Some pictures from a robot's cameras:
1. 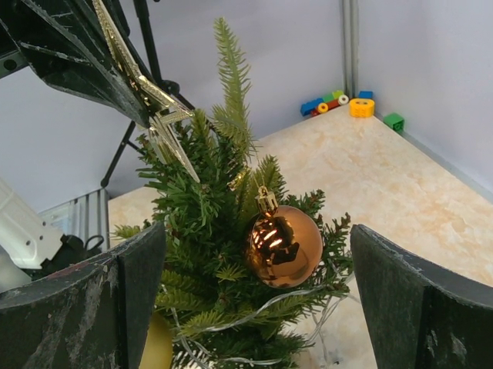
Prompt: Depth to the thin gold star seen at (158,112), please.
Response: About 16.1 cm

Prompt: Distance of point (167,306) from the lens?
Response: About 18.8 cm

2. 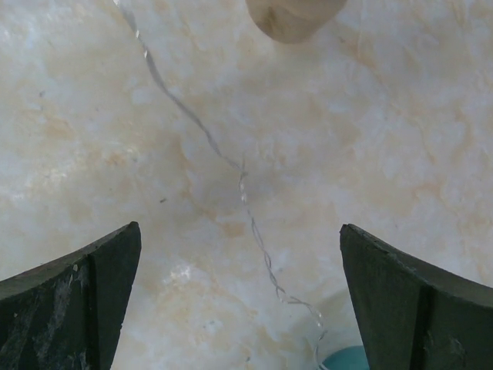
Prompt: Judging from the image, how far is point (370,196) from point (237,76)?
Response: About 17.0 cm

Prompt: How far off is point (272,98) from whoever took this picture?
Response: About 29.8 cm

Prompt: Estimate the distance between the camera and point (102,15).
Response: About 26.1 cm

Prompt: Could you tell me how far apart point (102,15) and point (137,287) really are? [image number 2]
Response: About 21.9 cm

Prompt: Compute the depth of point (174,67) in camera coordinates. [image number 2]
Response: About 27.6 cm

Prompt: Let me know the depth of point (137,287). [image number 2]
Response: About 27.2 cm

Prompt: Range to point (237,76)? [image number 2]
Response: About 28.9 cm

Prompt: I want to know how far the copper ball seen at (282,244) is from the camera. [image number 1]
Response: About 17.9 cm

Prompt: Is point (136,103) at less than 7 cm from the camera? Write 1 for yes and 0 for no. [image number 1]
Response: 0

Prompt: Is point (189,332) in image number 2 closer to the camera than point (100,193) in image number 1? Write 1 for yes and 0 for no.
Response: 1

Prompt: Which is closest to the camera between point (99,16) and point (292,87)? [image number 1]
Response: Point (99,16)

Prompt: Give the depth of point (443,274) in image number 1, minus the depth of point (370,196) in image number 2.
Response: -23.6 cm

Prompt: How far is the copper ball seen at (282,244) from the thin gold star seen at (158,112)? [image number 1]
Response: About 9.3 cm

